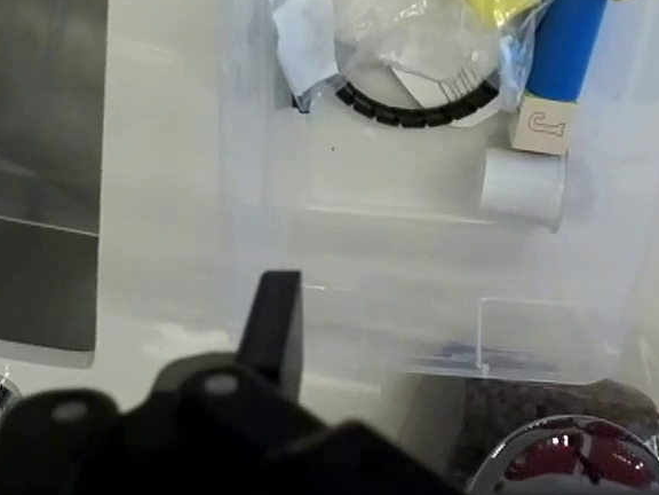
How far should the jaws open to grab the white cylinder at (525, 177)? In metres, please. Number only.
0.043
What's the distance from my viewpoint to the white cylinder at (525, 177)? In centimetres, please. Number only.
45.5
